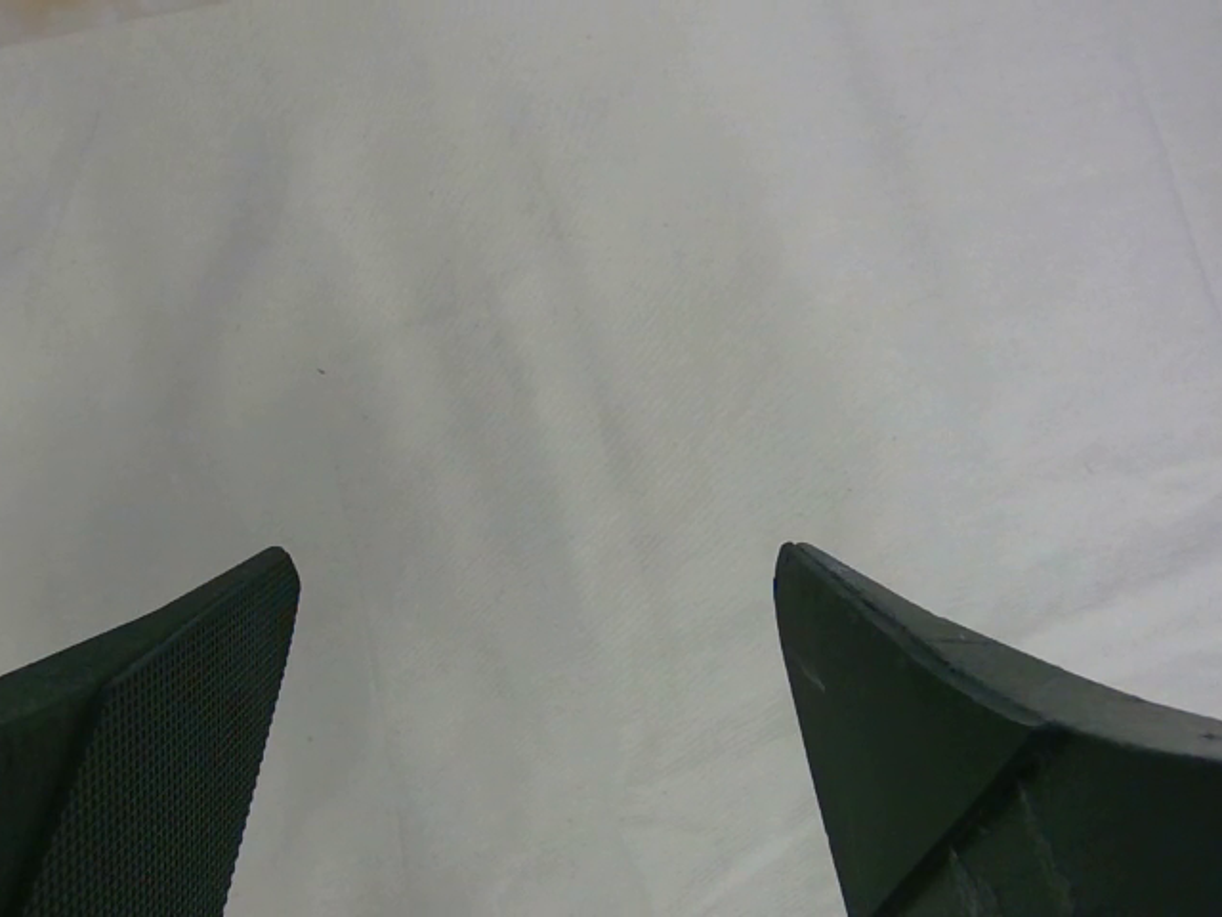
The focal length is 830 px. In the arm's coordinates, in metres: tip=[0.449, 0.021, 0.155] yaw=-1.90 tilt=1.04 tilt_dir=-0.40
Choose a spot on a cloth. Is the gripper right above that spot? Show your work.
Cloth: pixel (524, 304)
Where the gripper would land: (486, 582)
Gap right in the picture ≈ 0.013 m
Gap up in the picture ≈ 0.096 m
Picture right, in the arm's axes = (cos(yaw), sin(yaw)) = (cos(-1.90), sin(-1.90)) = (-0.323, -0.946)
Picture up, in the arm's axes = (-sin(yaw), cos(yaw)) = (0.946, -0.323)
Move = gap right × picture right + gap up × picture up = 0.013 × (-0.323, -0.946) + 0.096 × (0.946, -0.323) = (0.087, -0.043) m
New position = tip + move = (0.449, 0.021) + (0.087, -0.043) = (0.536, -0.022) m
Distance to move = √(0.087² + (-0.043)²) = 0.097 m
Lined up (within 0.02 m)? 0.097 ≥ 0.02, so no
